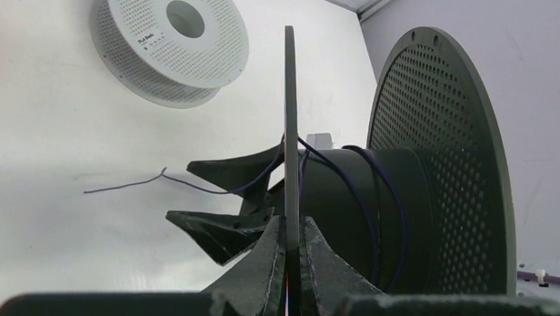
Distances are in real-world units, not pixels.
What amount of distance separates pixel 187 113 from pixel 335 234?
0.445 meters

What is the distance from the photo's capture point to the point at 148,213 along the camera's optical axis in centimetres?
48.3

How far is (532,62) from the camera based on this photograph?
2.391 ft

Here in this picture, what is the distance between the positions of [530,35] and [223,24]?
22.91 inches

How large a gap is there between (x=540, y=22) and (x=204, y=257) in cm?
73.3

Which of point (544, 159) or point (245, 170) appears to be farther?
point (544, 159)

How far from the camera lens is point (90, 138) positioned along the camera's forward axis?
1.539 ft

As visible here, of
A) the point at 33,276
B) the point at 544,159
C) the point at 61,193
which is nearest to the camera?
the point at 33,276

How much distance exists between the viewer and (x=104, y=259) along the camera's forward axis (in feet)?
1.427

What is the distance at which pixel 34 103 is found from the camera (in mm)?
443

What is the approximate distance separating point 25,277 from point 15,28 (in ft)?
0.896

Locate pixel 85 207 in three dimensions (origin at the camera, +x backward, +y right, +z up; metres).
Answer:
(-0.441, -0.213, -0.055)

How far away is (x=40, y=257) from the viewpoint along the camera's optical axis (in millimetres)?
398

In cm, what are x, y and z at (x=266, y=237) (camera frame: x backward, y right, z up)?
(-11.5, -0.4, -2.3)

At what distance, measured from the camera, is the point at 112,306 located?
33mm

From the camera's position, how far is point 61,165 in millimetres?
439

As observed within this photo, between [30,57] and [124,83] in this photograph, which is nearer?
[30,57]

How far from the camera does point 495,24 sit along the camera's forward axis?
0.778 meters

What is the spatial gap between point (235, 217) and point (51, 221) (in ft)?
0.626

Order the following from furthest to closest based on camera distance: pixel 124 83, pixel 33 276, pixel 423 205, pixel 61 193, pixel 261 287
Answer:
pixel 124 83 → pixel 61 193 → pixel 33 276 → pixel 423 205 → pixel 261 287

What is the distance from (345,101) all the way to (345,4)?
0.272 metres

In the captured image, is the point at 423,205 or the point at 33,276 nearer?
the point at 423,205

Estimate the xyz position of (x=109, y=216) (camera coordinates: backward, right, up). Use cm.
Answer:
(-45.3, -19.2, -6.7)
